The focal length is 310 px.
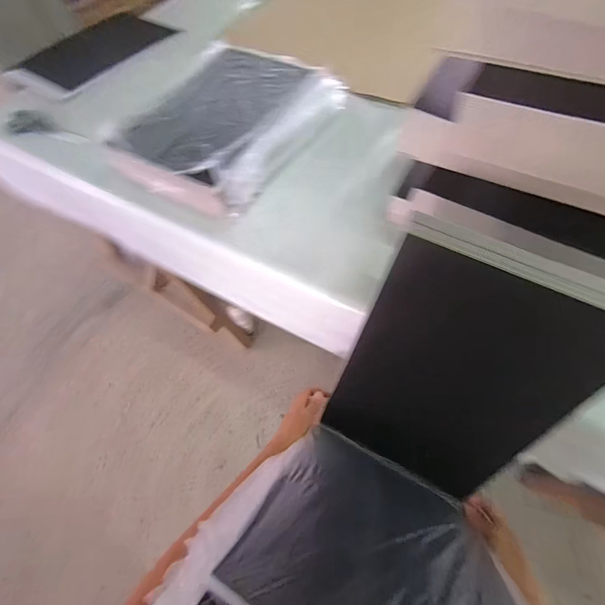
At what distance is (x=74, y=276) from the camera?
1352mm

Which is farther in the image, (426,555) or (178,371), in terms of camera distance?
(178,371)

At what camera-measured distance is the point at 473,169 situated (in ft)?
1.329

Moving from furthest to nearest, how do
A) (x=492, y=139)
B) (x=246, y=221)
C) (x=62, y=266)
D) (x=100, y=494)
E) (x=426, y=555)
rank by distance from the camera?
(x=62, y=266)
(x=100, y=494)
(x=246, y=221)
(x=492, y=139)
(x=426, y=555)

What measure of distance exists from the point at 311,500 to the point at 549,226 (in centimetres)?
45.3

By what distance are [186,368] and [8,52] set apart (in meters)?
1.008

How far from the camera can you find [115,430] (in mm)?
1121

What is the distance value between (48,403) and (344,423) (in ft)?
3.887

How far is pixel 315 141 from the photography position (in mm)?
618

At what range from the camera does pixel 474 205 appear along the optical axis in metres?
0.448

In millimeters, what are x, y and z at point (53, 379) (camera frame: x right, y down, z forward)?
(-960, 297, 1193)

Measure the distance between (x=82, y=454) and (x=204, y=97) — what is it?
1.190m

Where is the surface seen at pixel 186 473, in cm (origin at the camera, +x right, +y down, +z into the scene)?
(-39.8, 58.8, 106.2)

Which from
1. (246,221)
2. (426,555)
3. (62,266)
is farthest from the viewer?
(62,266)

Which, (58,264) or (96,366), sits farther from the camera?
(58,264)

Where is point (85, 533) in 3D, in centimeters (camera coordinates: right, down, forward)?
(-68.3, 72.9, 97.6)

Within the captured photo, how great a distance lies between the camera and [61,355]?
124.2 centimetres

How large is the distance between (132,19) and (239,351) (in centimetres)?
108.3

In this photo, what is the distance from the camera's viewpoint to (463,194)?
0.448 metres

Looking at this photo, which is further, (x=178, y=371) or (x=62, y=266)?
(x=62, y=266)

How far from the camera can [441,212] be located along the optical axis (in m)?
0.380

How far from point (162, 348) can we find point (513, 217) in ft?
4.072

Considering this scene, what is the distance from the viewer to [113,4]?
0.878m
